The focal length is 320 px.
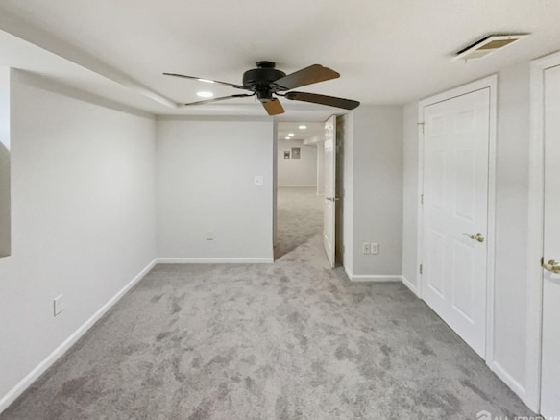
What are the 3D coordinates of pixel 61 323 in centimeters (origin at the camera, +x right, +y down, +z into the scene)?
(-164, 85, 237)

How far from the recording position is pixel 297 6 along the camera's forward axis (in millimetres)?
1388

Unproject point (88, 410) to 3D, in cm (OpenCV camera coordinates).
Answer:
(-109, 115, 181)

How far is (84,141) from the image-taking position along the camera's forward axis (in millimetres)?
2647

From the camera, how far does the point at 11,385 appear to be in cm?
189

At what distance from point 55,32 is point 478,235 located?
2.99m

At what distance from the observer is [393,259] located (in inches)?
154

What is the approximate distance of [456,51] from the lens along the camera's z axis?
1.92 metres

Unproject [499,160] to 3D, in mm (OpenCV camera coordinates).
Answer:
(1480, -330, 2220)

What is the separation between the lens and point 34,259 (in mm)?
2100

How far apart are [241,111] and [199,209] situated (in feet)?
4.84

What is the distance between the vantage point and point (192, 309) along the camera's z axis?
312 cm

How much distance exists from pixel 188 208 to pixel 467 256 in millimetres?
3365

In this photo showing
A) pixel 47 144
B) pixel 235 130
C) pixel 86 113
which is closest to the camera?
pixel 47 144

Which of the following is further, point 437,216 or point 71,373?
point 437,216

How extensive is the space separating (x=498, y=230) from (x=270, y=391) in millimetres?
1862

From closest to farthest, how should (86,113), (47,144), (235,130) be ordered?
(47,144)
(86,113)
(235,130)

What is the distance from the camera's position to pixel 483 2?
53.0 inches

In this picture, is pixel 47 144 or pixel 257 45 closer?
pixel 257 45

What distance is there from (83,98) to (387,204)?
128 inches

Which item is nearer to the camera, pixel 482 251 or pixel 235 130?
pixel 482 251

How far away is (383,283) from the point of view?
3.85 metres

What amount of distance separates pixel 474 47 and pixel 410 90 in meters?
1.22
